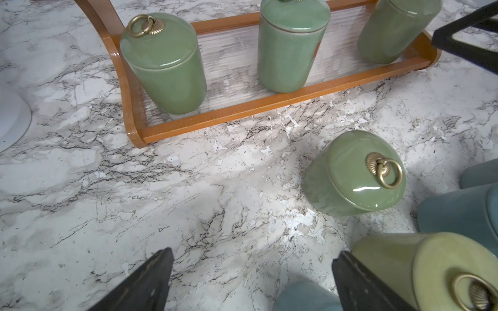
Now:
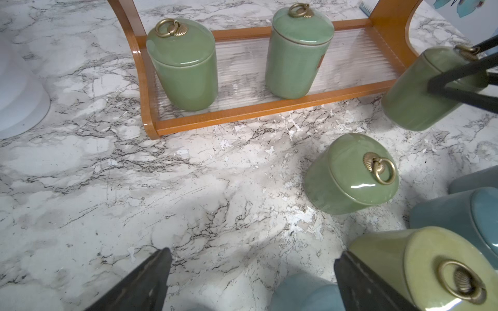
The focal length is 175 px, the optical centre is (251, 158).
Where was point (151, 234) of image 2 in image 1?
[144, 248]
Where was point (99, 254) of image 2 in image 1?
[92, 273]
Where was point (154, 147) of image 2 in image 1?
[143, 155]
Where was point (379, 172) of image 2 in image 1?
[383, 175]
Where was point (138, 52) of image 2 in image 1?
[117, 54]
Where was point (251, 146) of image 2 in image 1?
[246, 147]
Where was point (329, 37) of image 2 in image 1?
[325, 21]
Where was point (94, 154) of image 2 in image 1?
[80, 167]
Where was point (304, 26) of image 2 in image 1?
[296, 11]
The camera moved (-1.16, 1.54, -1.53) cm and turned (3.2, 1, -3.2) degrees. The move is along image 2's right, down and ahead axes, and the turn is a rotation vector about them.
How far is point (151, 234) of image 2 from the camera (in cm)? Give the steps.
Match in image 1: (144, 248)
Lens distortion: small, but non-square pixels can throw off triangulation
Estimated depth ~ 20.3 cm
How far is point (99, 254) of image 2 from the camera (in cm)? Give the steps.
Match in image 1: (92, 273)
Lens distortion: small, but non-square pixels can throw off triangulation
Estimated depth ~ 19.0 cm
